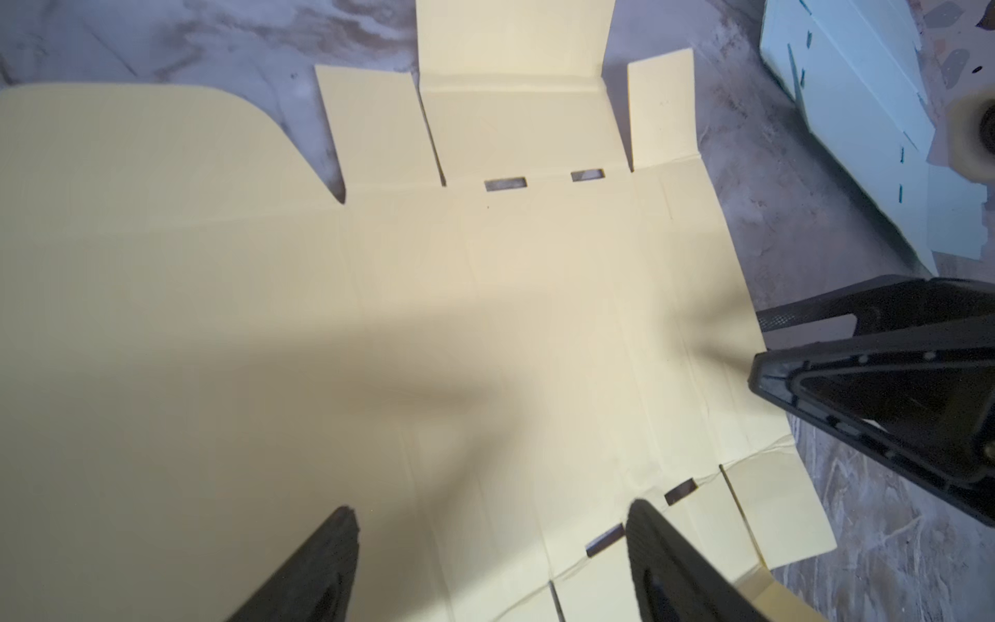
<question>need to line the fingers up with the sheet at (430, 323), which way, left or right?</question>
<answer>Left, judging by the image.</answer>
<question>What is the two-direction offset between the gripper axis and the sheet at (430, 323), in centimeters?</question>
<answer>Move the gripper 2.1 centimeters left and 3.0 centimeters up.</answer>
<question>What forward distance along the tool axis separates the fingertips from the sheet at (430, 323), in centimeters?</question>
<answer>Around 5.6 centimeters forward.</answer>
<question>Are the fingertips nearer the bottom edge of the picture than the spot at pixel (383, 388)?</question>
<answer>Yes.</answer>
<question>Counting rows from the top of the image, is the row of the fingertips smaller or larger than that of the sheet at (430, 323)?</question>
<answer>The row number is larger for the fingertips.</answer>
